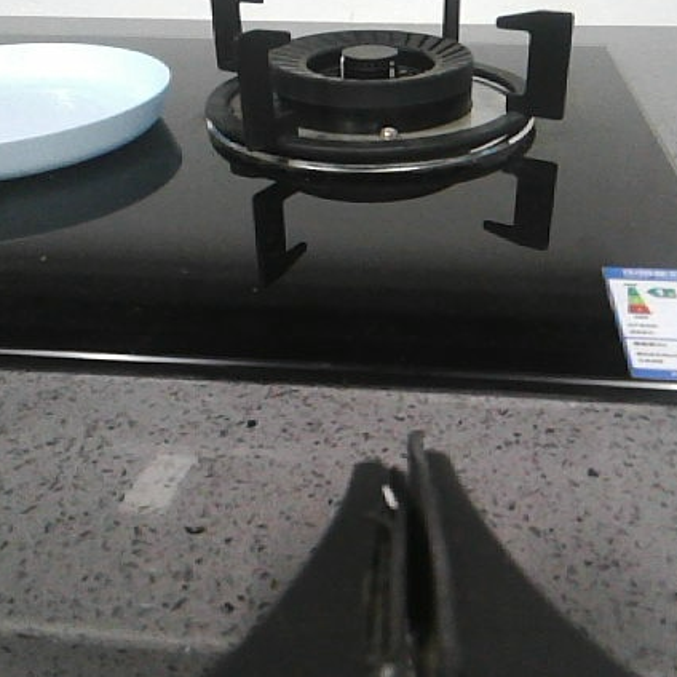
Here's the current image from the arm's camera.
Say whether the arm needs to shift left or right to align with the burner at pixel (350, 102). Left
What's the remaining forward stroke to the burner at pixel (350, 102)? 28.7 centimetres
The plate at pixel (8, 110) — how far ahead of the fingertips along the approach axis? 33.7 centimetres
How far left or right of the fingertips is the plate? 21.1 centimetres left
